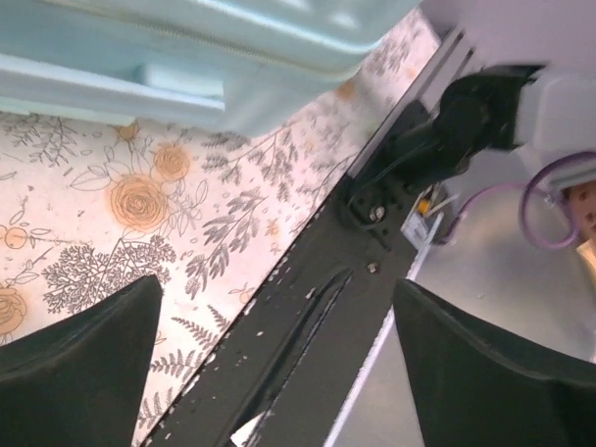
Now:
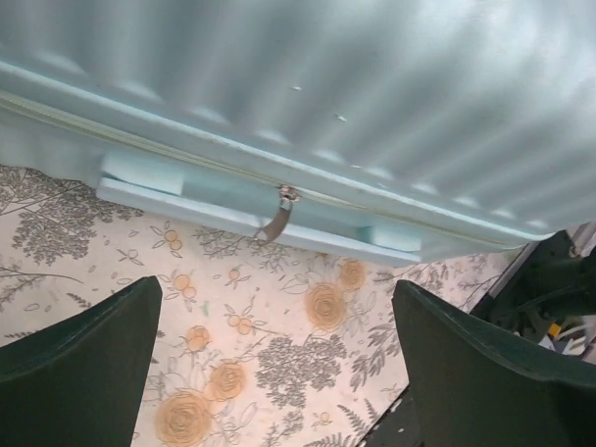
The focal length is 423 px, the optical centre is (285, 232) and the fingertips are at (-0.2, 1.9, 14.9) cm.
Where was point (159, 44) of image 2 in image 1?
out of view
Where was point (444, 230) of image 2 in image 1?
[235, 48]
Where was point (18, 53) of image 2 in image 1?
out of view
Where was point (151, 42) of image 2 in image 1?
out of view
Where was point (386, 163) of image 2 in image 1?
out of view
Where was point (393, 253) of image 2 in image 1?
[183, 97]
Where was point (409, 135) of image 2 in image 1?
out of view
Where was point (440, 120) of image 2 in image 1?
out of view
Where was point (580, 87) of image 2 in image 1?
out of view
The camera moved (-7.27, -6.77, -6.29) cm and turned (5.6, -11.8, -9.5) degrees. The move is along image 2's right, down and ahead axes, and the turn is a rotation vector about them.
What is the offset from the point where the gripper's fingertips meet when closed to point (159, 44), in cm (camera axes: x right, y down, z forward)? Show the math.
Same point in image 1: out of view, so can't triangulate
Depth: about 15.1 cm
Right of the camera = (x - centre x) * depth / focal length = (159 - 285) * 15.1 / 423 = -4.5 cm
Down from the camera = (y - centre y) * depth / focal length = (44 - 232) * 15.1 / 423 = -6.7 cm
Offset = (right, down, depth) - fingertips = (-4.5, -6.7, 15.1) - (-0.2, 1.9, 14.9) = (-4.3, -8.6, 0.2) cm
Between the fingers? no
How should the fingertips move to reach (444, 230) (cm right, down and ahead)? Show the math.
Same point in image 1: (235, 48)
Lens distortion: small
Without the rotation = (235, 48) rotated by (-5.6, 11.8, 9.5) degrees = (349, 96)
Disparity in y = 96 - 230 = -134 px
Pixels from centre = 96 - 232 = -136 px
Depth = (focal length * move down - pixels from centre * move ahead) / disparity = (423 * (-6.77) - (-136) * (-6.29)) / (-134) = (-2863.71 - 855.44) / (-134) = -3719.15 / (-134) = 27.8 cm
Right of the camera = (x - centre x) * depth / focal length = (444 - 285) * 27.8 / 423 = 10.4 cm
Down from the camera = (y - centre y) * depth / focal length = (230 - 232) * 27.8 / 423 = -0.1 cm
Offset = (right, down, depth) - fingertips = (10.4, -0.1, 27.8) - (-0.2, 1.9, 14.9) = (10.6, -2.0, 12.9) cm
Between the fingers? no
